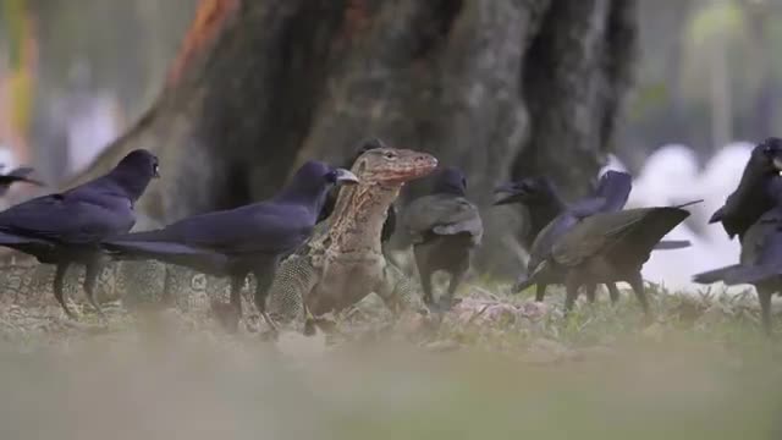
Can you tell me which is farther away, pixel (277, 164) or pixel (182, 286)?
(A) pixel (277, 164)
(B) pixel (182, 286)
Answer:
A
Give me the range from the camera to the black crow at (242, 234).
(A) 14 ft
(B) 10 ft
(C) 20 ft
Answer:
B
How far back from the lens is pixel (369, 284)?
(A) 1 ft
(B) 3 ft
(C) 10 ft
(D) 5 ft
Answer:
C
